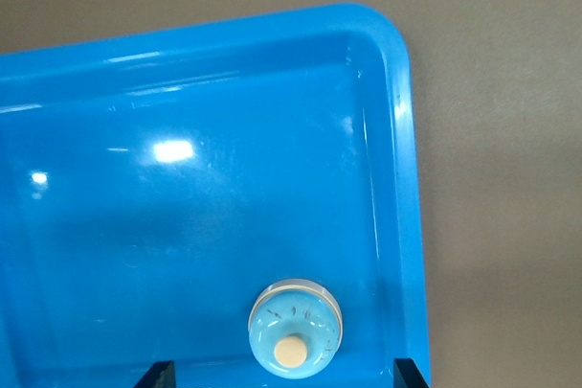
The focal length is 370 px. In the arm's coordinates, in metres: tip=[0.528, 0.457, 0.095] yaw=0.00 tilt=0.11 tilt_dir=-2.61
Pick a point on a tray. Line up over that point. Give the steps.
Tray: pixel (188, 168)
Spot straight below the gripper: (299, 310)
Offset right in the image ≈ -0.077 m
Offset up in the image ≈ 0.087 m
Image right, in the arm's axes = (cos(yaw), sin(yaw)) = (cos(0.00), sin(0.00)) = (1.000, 0.000)
Image up, in the arm's axes = (-sin(yaw), cos(yaw)) = (0.000, 1.000)
Move = offset right · image right + offset up · image up = -0.077 · (1.000, 0.000) + 0.087 · (0.000, 1.000) = (-0.077, 0.087) m
Goal = tip + move = (0.528, 0.457) + (-0.077, 0.087) = (0.451, 0.544) m
Length of the move = √((-0.077)² + 0.087²) = 0.116 m
Lined up before the move (within 0.02 m)? 0.116 ≥ 0.02, so no
